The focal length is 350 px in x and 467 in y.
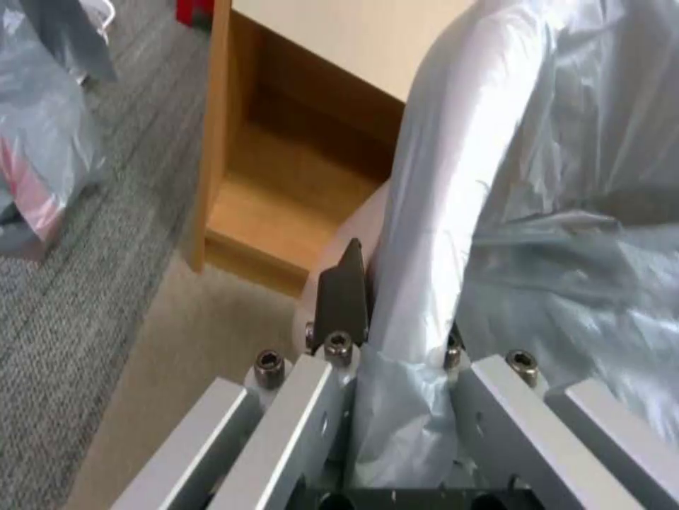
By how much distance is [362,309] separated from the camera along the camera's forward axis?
4.63 inches

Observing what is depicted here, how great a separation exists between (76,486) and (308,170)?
1.336 feet

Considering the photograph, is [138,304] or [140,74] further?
[140,74]

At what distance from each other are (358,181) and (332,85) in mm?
150

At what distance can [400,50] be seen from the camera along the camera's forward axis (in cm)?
28.9

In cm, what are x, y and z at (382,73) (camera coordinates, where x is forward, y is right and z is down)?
(30.1, 3.7, -11.9)

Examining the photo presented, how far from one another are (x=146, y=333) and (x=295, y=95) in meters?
0.406

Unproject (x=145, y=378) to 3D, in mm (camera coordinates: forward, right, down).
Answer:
(388, -220, 104)

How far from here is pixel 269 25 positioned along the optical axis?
0.286 metres

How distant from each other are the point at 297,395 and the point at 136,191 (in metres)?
0.514

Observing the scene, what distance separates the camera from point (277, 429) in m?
0.074

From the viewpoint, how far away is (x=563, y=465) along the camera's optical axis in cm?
6.4

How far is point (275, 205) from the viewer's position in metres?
0.495

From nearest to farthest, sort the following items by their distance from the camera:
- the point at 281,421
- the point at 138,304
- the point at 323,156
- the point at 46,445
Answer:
the point at 281,421 < the point at 46,445 < the point at 138,304 < the point at 323,156

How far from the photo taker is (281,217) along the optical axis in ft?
1.605

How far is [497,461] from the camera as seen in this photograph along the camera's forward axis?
0.080 m

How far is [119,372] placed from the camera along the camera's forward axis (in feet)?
1.252

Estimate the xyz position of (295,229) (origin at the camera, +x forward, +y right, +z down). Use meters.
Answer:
(0.487, -0.063, -0.027)

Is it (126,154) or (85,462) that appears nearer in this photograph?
(85,462)

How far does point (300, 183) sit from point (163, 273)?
0.216 metres

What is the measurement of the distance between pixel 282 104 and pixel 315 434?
0.600m

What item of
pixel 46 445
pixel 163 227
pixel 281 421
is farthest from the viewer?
pixel 163 227

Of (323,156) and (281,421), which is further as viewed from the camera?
(323,156)
